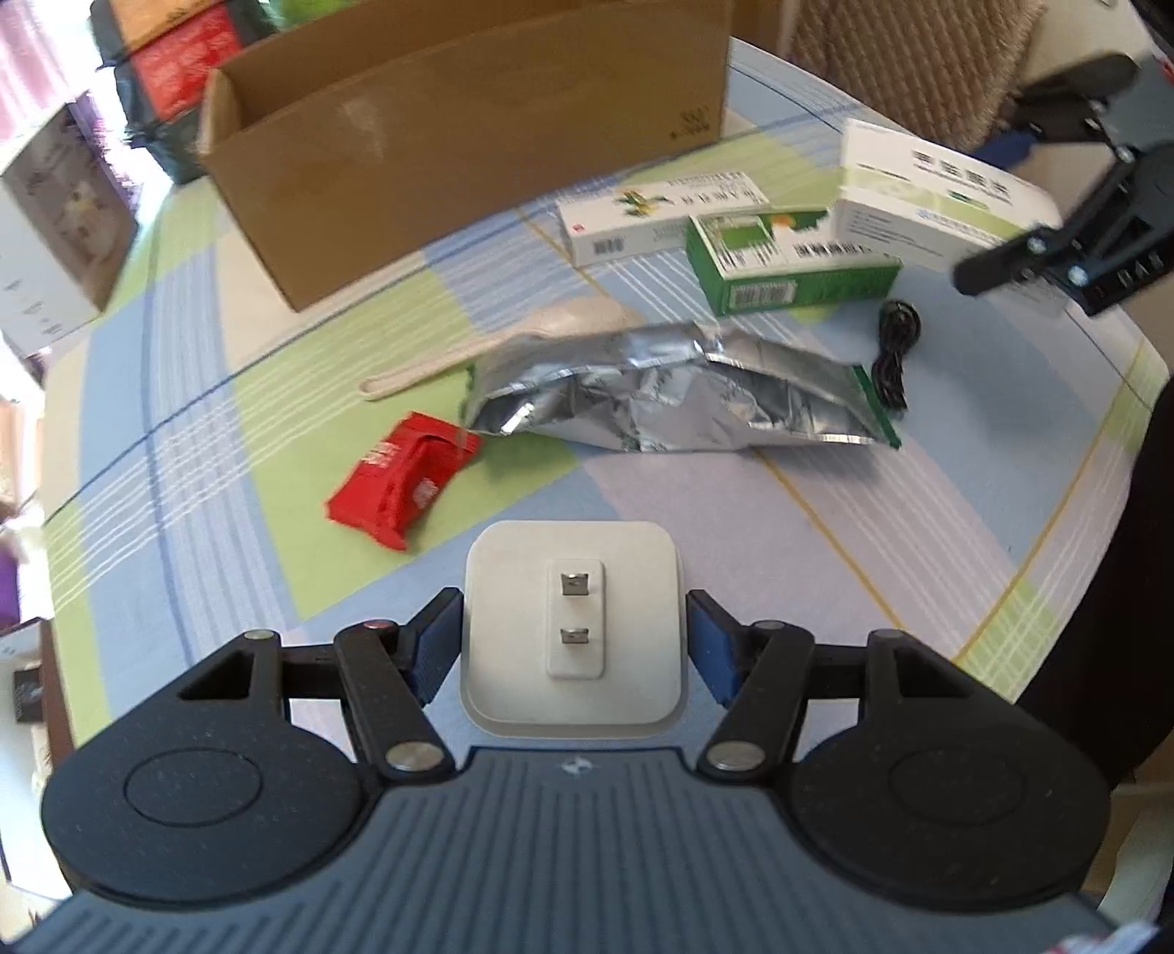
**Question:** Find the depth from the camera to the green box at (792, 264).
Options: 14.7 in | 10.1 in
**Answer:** 10.1 in

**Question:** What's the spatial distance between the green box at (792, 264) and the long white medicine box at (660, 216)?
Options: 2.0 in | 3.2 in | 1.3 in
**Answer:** 3.2 in

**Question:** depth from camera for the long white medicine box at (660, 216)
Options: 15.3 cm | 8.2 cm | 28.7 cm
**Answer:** 28.7 cm

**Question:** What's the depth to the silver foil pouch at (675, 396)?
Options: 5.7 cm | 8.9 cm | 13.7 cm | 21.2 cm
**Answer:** 21.2 cm

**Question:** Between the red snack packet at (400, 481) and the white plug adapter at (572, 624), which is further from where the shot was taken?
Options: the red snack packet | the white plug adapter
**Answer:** the red snack packet

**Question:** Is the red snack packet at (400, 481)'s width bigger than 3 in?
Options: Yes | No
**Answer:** No

